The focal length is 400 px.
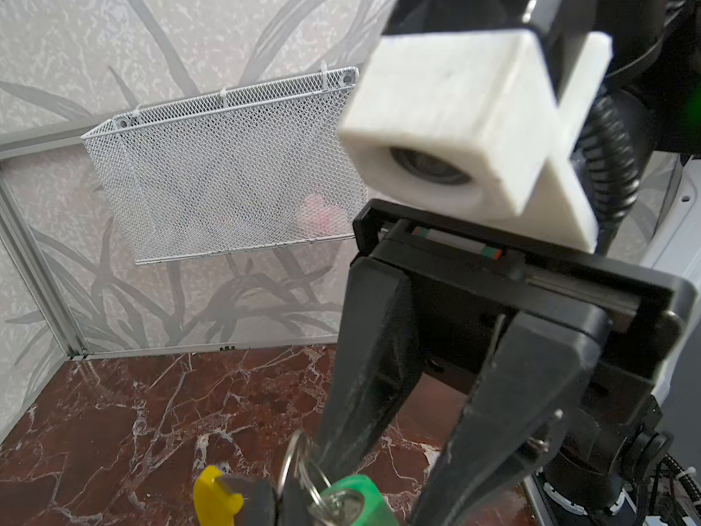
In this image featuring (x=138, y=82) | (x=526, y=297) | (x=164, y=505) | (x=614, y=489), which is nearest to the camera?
(x=526, y=297)

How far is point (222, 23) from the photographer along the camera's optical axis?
506 mm

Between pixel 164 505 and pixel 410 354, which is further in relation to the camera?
pixel 164 505

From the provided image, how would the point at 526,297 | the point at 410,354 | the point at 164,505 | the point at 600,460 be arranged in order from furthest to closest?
the point at 164,505 → the point at 600,460 → the point at 410,354 → the point at 526,297

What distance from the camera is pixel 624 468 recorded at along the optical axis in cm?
36.0

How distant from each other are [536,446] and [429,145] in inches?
4.32

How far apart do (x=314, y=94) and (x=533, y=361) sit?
461mm

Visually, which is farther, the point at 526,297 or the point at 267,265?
the point at 267,265

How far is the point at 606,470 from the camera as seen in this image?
35.3cm

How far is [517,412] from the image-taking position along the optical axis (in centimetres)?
11.5

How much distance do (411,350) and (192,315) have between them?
649 millimetres

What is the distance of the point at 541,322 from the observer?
0.122 m

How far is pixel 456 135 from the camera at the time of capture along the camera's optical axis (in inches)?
2.73

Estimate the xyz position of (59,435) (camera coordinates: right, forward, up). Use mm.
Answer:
(-436, 517, -242)

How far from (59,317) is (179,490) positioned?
17.68 inches

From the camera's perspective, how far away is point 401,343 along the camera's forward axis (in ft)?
0.496

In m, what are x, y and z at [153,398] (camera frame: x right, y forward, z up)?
(-0.310, 0.573, -0.200)

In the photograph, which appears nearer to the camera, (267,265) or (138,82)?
(138,82)

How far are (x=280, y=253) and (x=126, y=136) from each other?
29.1cm

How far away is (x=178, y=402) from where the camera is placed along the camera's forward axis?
0.565m

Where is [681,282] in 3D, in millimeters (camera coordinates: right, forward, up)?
(86, 123, -5)

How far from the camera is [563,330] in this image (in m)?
0.120

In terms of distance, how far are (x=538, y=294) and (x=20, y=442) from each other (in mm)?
713
